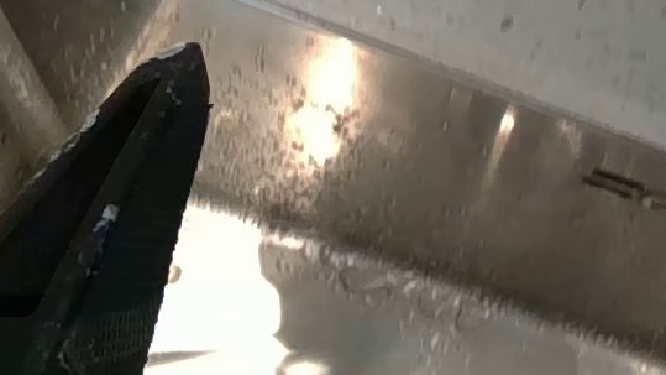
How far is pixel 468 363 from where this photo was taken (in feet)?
1.376

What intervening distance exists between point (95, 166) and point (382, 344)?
1.093 ft

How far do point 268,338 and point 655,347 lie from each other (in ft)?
0.654

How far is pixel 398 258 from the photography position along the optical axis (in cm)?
41.4

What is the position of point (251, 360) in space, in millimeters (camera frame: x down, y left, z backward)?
(83, 38, -413)

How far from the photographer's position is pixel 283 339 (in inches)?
16.37

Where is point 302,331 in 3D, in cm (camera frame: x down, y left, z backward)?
(7.1, 1.4, -41.7)

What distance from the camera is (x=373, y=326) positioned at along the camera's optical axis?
42.0cm

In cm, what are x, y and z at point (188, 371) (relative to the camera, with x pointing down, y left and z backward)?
(8.7, 6.8, -41.1)

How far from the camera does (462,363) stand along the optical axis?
0.419 m

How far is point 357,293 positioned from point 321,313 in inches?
0.80

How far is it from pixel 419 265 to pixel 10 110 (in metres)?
0.202

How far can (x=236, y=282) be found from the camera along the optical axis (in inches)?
16.56

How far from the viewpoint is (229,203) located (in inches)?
16.73

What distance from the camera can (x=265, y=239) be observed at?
425mm

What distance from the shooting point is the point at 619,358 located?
42.0 centimetres
